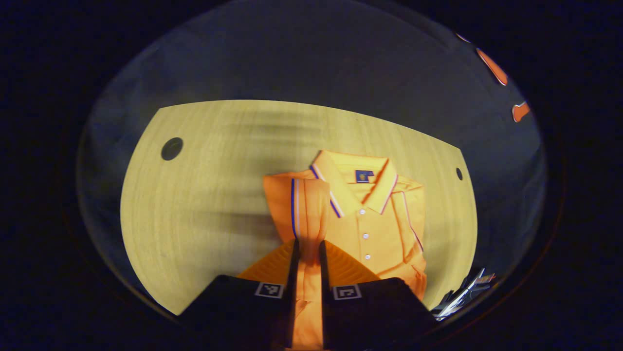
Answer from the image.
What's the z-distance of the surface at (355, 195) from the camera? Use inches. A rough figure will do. 11 inches
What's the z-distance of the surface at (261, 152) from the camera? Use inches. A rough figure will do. 11 inches
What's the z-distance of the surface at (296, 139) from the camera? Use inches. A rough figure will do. 12 inches
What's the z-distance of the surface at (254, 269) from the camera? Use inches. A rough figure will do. 4 inches
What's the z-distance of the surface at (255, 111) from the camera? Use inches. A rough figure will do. 12 inches
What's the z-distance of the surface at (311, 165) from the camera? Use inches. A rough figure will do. 11 inches
